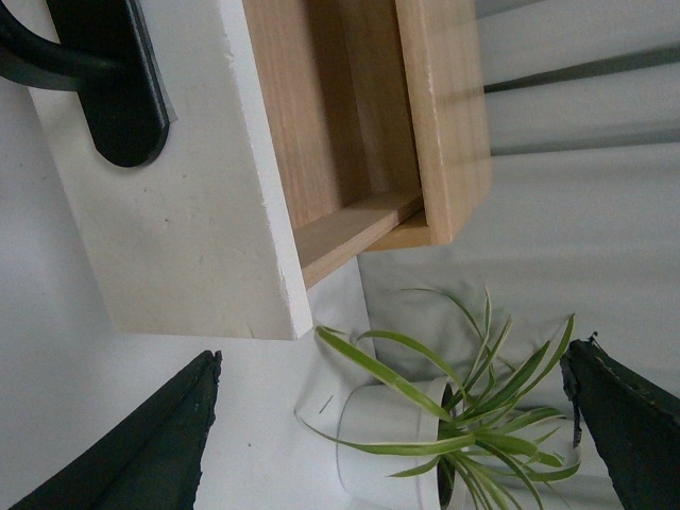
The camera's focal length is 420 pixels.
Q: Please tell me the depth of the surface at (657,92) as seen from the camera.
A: The camera sees the surface at (657,92) at a depth of 38.9 cm.
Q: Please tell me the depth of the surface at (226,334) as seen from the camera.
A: The camera sees the surface at (226,334) at a depth of 12.2 cm.
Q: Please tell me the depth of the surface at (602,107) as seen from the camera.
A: The camera sees the surface at (602,107) at a depth of 41.1 cm.
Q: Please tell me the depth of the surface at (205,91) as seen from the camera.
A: The camera sees the surface at (205,91) at a depth of 9.9 cm.
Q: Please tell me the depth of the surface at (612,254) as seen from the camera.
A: The camera sees the surface at (612,254) at a depth of 46.0 cm.
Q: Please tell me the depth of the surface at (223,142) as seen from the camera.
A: The camera sees the surface at (223,142) at a depth of 10.1 cm.
